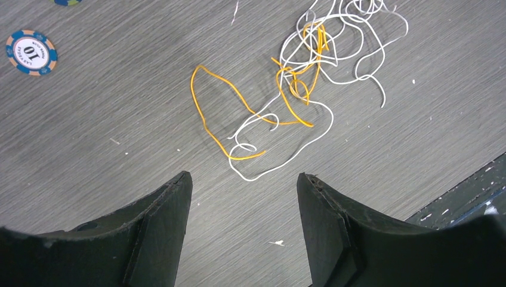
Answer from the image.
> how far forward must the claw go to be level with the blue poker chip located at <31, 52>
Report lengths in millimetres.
138 mm ahead.
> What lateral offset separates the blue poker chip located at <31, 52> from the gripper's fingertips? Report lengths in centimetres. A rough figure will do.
Should be 20 cm to the left.
